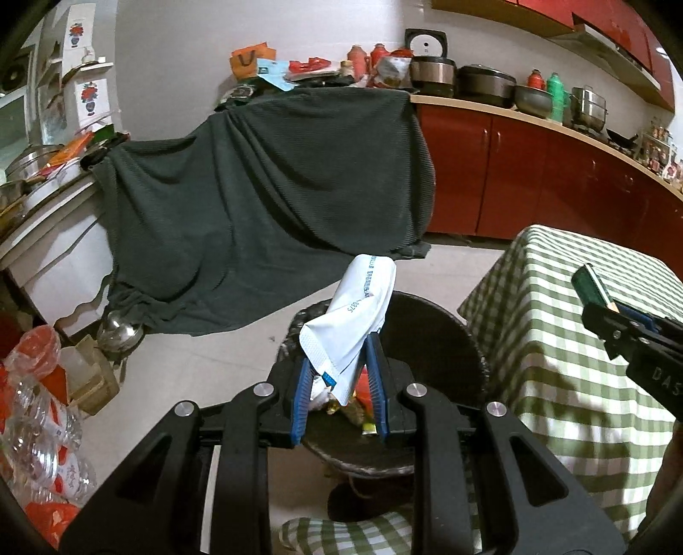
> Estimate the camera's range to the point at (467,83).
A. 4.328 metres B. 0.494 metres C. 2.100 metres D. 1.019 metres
D
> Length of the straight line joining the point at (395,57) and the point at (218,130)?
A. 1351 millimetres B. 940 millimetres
B
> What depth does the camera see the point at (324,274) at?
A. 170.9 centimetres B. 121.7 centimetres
B
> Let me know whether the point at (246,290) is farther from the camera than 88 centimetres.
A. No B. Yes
B
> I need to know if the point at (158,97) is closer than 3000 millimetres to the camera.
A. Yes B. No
A
